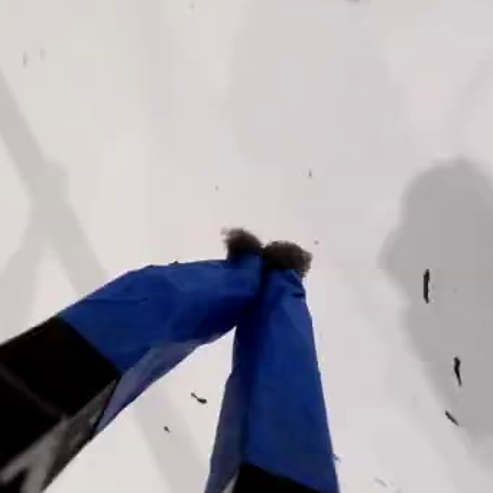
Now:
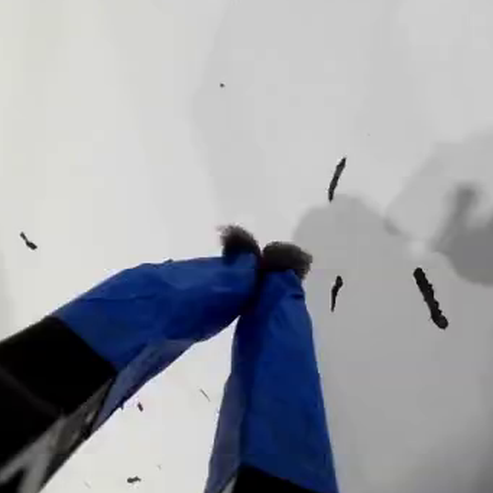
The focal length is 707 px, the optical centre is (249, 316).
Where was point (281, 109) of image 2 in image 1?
[379, 255]
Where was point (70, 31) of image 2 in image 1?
[205, 247]
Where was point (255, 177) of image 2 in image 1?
[373, 309]
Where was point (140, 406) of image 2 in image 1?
out of view
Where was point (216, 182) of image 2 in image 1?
[343, 322]
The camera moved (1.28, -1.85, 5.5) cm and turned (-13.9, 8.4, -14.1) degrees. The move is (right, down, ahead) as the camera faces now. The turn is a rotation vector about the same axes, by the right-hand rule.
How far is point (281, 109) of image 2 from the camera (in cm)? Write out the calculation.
Same point in image 1: (379, 255)
Lens distortion: small
Without the rotation = (379, 255) rotated by (13.9, -8.4, 14.1) degrees = (311, 102)
Parallax in x = 311 - 281 = 30 px
Pixels from centre = 311 - 249 = 62 px
Depth = (focal length × move right - pixels from centre × move ahead) / parallax = (707 × 1.28 - 62 × 5.5) / 30 = (904.96 - 341) / 30 = 563.96 / 30 = 18.8 cm
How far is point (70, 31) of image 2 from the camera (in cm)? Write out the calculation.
Same point in image 1: (205, 247)
Lens distortion: small
Without the rotation = (205, 247) rotated by (13.9, -8.4, 14.1) degrees = (136, 41)
Parallax in x = 136 - 70 = 66 px
Pixels from centre = 136 - 249 = -113 px
Depth = (focal length × move right - pixels from centre × move ahead) / parallax = (707 × 1.28 - (-113) × 5.5) / 66 = (904.96 - (-621.5)) / 66 = 1526.46 / 66 = 23.1 cm
